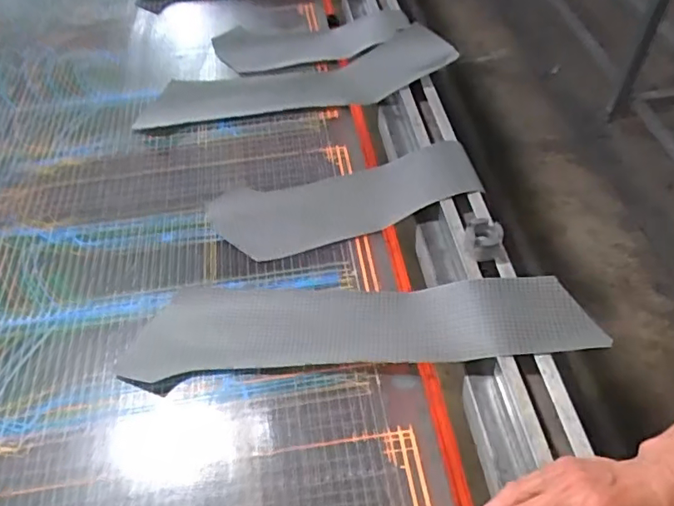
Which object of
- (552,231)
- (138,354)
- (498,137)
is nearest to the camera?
(138,354)

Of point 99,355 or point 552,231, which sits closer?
point 99,355

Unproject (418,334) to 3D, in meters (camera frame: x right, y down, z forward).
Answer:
(0.081, 0.081, 0.530)

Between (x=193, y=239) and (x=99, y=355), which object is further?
(x=193, y=239)

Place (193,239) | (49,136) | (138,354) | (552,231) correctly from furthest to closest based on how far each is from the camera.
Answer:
(552,231) > (49,136) > (193,239) > (138,354)

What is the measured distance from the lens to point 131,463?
0.478 m

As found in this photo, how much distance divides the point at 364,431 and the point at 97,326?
30.5cm

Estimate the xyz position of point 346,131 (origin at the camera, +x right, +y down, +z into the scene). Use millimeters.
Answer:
(14, -174, 761)

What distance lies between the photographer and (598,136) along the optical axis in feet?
5.770

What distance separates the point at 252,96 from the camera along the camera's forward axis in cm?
80.0

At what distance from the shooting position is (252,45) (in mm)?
884

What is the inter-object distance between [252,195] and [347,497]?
0.364 metres

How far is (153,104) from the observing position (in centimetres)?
81.4

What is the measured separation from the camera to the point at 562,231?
154.5 centimetres

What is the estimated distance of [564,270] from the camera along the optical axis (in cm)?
149.4

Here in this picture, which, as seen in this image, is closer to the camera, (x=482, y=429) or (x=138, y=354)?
(x=482, y=429)

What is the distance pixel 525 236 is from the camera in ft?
5.071

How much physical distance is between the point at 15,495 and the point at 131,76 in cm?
65.2

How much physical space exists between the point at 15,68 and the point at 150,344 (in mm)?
651

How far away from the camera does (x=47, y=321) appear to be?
578mm

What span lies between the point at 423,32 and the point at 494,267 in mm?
385

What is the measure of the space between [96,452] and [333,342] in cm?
23.8

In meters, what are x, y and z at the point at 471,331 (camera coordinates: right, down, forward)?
(0.131, 0.076, 0.518)
